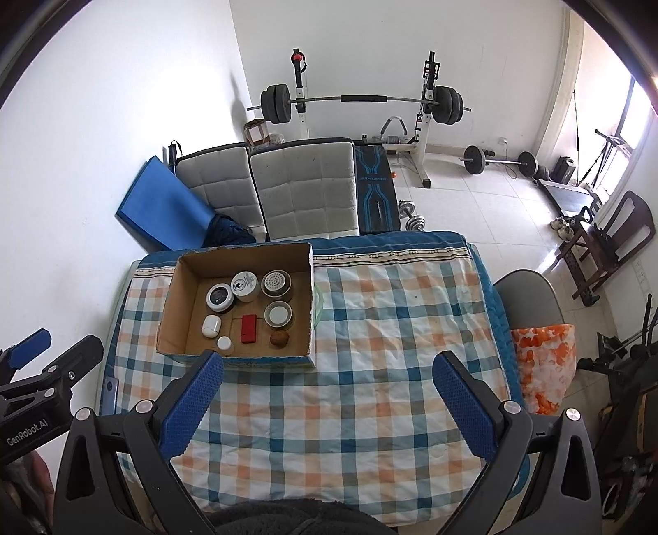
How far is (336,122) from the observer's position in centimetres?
191.9

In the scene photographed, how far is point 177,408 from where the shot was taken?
69 millimetres

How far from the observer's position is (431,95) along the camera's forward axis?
4.701 feet

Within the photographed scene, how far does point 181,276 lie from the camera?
565 millimetres

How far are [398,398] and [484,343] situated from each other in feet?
0.786

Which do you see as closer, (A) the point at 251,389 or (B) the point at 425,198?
(A) the point at 251,389

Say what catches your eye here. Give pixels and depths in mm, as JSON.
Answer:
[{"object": "box", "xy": [173, 288], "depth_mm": 525}]

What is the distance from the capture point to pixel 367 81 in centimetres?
159.1

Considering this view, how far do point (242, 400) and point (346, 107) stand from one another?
7.190ft

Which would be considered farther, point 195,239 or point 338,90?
point 338,90

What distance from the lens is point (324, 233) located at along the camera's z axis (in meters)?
1.120

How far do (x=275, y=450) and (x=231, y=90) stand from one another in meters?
2.111

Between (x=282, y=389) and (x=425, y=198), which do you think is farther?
(x=425, y=198)

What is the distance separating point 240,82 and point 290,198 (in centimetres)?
151.1

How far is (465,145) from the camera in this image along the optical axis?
6.733 ft

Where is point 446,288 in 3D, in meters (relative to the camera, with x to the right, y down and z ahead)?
(0.295, 0.021, 0.571)

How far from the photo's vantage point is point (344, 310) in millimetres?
581

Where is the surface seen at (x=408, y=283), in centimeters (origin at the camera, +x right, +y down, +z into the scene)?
(20.1, 1.0, 59.7)
